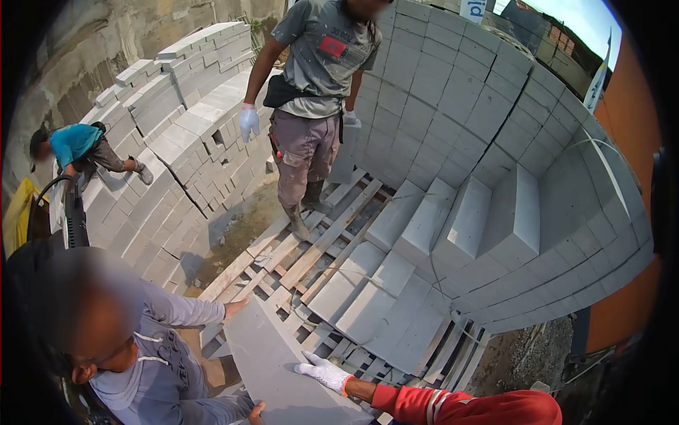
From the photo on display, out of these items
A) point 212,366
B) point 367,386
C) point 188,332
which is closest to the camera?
point 367,386

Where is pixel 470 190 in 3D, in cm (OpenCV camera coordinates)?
(85.7, -8.6, 118.4)

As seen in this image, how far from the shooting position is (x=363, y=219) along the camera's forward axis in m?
1.805

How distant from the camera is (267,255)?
1.463 m

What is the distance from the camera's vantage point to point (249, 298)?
70.7 cm

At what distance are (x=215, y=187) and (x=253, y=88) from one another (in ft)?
6.260

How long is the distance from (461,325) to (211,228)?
2948 mm

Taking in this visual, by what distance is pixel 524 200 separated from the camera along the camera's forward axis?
30.81 inches

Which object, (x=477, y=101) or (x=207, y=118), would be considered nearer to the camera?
(x=477, y=101)

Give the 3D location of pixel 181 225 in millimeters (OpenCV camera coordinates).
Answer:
(-1725, 246, 1973)

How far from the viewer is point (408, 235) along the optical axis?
3.938ft

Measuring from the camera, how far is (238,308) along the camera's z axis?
0.672m

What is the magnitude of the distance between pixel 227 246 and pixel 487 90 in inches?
124.44

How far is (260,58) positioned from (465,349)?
7.101ft

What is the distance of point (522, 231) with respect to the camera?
0.669 meters

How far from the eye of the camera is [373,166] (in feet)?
6.223

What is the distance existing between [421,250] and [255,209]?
8.206 feet

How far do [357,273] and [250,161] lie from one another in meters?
2.203

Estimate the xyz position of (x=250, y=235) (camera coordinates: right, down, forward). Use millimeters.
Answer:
(-1123, 422, 2708)

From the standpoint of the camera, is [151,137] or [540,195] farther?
[151,137]

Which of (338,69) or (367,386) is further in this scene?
(338,69)

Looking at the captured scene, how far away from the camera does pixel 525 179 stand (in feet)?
2.974

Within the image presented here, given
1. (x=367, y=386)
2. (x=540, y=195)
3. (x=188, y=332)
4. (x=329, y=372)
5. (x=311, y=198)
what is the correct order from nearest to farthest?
(x=367, y=386)
(x=329, y=372)
(x=188, y=332)
(x=540, y=195)
(x=311, y=198)
